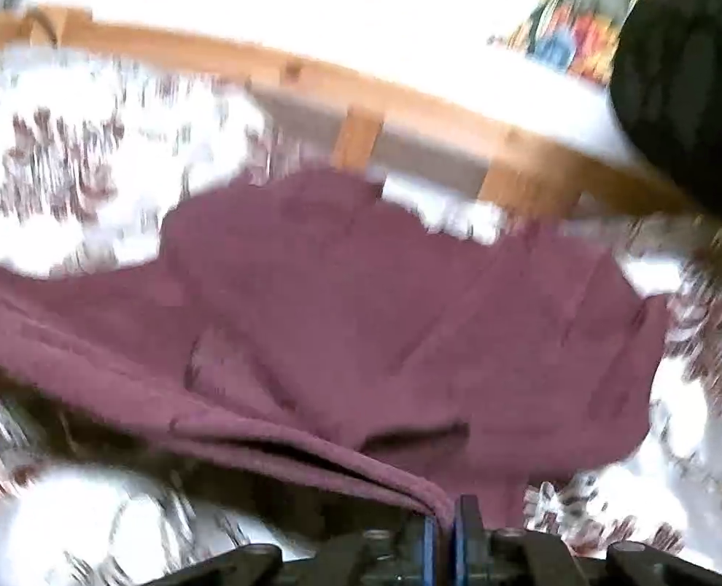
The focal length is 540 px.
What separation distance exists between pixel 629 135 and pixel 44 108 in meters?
0.600

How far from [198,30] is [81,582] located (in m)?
0.751

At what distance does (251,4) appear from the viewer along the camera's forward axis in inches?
27.64

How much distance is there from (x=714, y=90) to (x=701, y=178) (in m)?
0.079

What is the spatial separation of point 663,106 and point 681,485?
11.94 inches

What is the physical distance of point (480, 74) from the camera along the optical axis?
2.221 feet

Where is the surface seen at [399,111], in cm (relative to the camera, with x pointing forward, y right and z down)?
(65.0, 4.2, -22.8)

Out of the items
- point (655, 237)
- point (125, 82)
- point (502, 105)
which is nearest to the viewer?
point (655, 237)

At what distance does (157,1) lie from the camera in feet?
2.358

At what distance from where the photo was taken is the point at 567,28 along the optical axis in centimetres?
63.0

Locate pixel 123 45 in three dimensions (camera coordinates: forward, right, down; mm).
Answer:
(685, -356, -372)

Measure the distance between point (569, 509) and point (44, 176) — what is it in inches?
21.79

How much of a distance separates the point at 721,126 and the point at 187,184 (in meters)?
0.542

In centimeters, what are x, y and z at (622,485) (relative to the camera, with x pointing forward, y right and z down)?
(30.3, 16.8, 12.2)

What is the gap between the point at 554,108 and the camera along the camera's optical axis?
67.0 cm

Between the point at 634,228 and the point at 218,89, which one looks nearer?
the point at 634,228

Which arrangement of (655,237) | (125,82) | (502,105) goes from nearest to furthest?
(655,237), (125,82), (502,105)

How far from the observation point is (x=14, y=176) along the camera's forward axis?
450mm

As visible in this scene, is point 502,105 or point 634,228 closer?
point 634,228

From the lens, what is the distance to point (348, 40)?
697 mm

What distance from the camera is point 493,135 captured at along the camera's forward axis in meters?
0.634

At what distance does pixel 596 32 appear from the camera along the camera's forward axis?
0.622m
